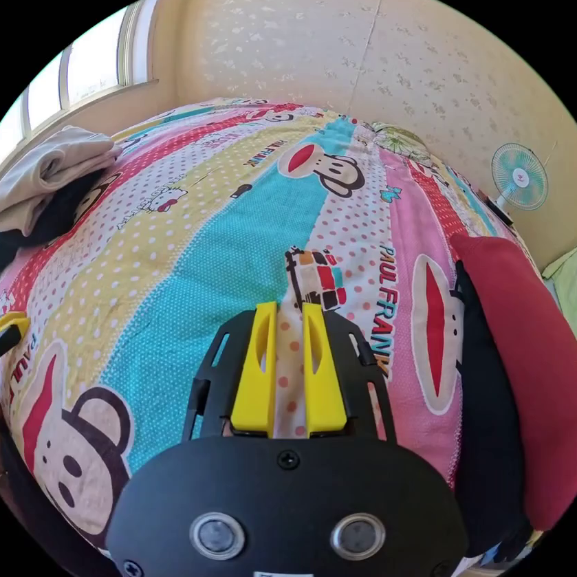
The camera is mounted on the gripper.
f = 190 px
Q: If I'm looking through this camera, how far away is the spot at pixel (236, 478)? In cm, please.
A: 3.3 centimeters
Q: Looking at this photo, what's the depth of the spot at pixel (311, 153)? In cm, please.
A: 36.9 centimeters
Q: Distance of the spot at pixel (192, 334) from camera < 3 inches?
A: no
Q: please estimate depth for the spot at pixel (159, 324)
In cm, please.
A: 12.5 centimeters
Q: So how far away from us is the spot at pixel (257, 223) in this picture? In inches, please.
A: 8.5 inches
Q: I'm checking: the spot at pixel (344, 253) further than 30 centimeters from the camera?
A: no
